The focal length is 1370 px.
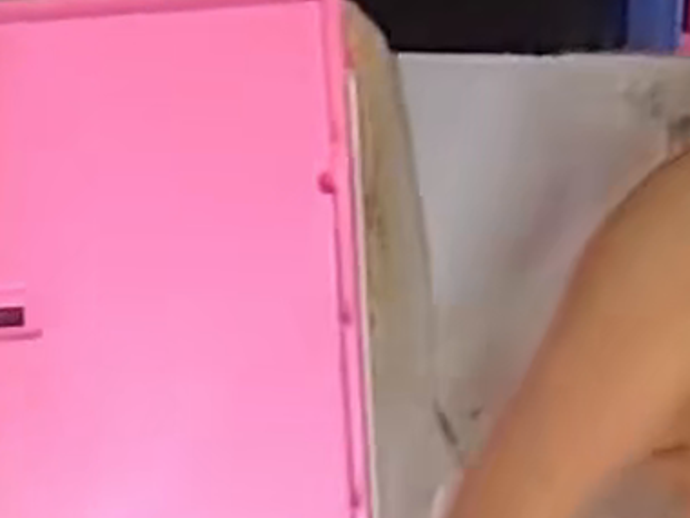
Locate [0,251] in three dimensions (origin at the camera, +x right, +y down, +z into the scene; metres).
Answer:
(-0.065, -0.001, 0.253)

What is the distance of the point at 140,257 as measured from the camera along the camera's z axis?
25.5 centimetres

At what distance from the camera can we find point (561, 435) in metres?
0.223

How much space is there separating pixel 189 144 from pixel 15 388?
0.184 feet

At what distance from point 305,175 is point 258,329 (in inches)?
1.20

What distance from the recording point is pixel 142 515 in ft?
0.814

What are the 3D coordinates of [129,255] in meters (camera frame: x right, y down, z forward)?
(-0.041, -0.001, 0.255)

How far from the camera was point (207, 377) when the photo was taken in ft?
0.830

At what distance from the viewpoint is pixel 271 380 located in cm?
25.3

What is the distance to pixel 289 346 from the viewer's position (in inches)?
10.00

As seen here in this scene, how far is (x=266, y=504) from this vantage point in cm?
25.0

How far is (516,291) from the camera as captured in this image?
0.326m

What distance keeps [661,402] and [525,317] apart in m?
0.108

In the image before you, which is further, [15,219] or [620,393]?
[15,219]

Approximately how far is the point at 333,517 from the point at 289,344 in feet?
0.108

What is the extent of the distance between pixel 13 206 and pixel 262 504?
73mm

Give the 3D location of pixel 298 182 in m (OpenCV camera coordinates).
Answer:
(-0.009, -0.014, 0.258)

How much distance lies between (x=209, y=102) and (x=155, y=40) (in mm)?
16

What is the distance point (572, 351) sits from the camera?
0.225 m

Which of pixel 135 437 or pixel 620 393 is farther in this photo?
pixel 135 437
